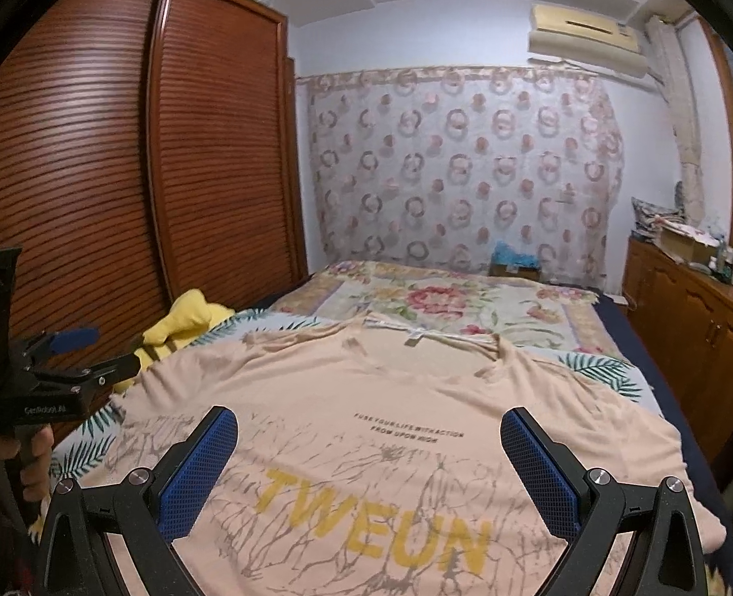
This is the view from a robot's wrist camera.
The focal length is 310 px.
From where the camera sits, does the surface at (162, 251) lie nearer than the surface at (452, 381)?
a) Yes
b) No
b
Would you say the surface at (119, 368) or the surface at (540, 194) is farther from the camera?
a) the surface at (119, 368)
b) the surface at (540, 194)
b
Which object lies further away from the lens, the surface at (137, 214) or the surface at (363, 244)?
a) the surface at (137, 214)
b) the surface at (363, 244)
b
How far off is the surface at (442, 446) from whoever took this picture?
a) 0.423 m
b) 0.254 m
b
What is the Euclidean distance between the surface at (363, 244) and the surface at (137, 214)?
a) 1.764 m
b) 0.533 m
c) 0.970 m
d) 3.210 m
a
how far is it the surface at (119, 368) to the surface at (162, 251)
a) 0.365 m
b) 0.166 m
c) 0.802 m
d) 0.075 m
c
